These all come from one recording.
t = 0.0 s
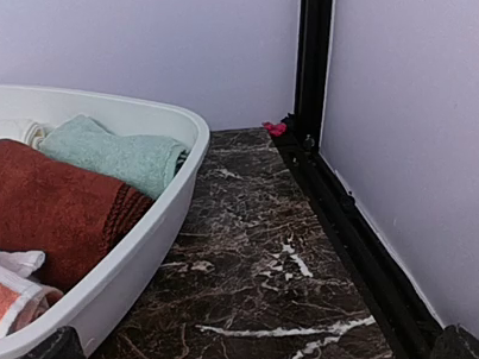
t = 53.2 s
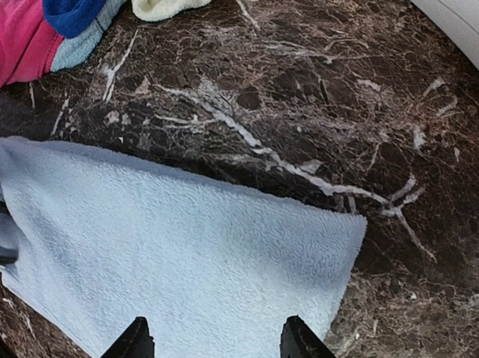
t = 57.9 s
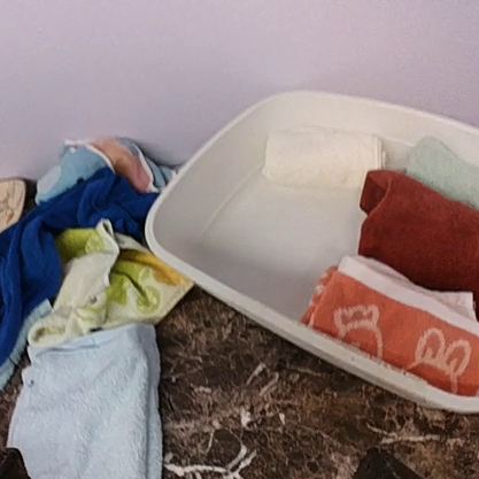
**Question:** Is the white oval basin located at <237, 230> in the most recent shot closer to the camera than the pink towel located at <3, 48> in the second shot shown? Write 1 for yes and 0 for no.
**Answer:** 0

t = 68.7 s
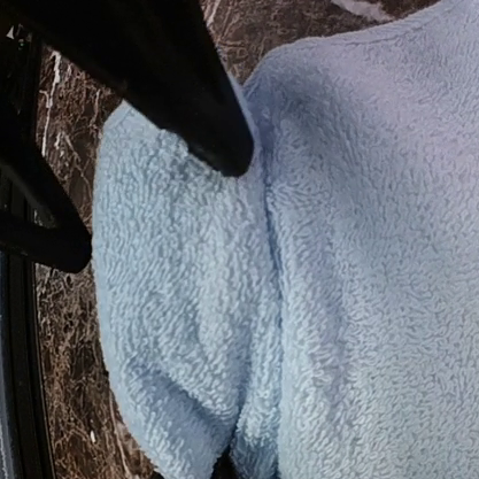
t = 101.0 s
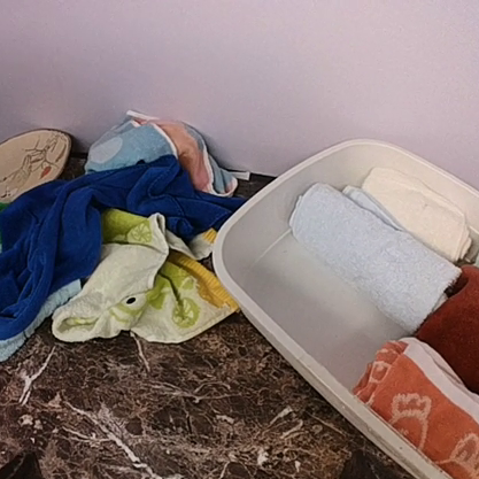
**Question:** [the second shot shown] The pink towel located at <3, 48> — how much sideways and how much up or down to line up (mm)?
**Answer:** 205 mm to the left and 133 mm up

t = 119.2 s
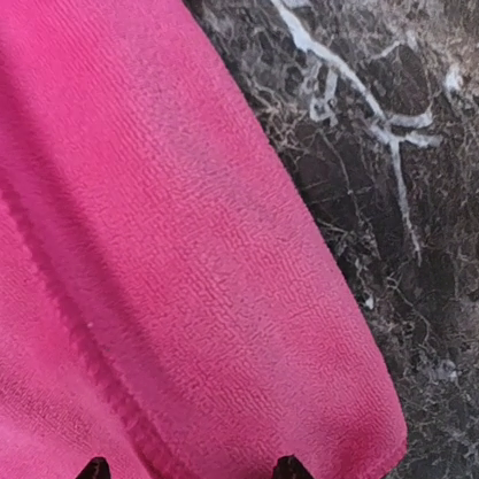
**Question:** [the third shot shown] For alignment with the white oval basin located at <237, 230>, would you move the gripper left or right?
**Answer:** right

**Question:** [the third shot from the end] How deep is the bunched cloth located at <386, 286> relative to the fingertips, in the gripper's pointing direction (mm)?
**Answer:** 7 mm

